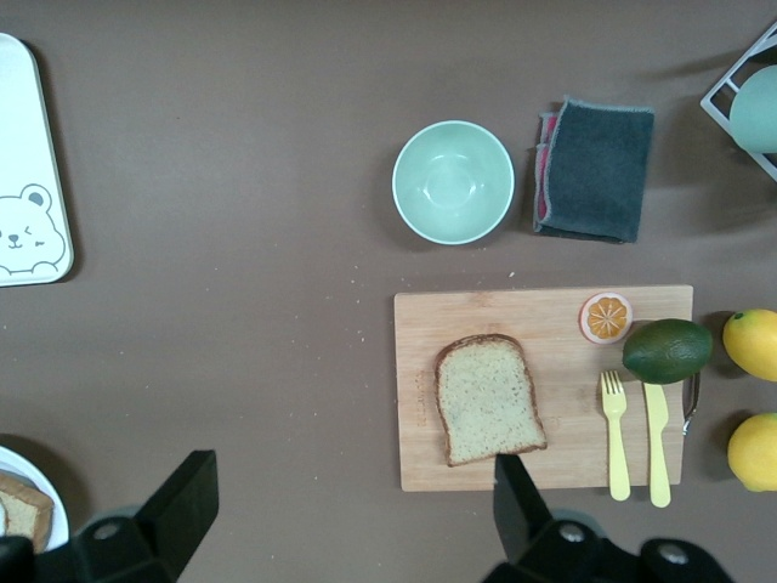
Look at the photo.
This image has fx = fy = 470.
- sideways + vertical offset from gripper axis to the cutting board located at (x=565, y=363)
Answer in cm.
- Right by 20.8 cm, then down by 6.0 cm
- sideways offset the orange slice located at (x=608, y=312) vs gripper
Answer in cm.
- Right by 25.1 cm
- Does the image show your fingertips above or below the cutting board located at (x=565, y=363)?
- Below
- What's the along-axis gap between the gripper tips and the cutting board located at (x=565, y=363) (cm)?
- 35.3 cm
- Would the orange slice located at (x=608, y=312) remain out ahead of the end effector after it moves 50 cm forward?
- No
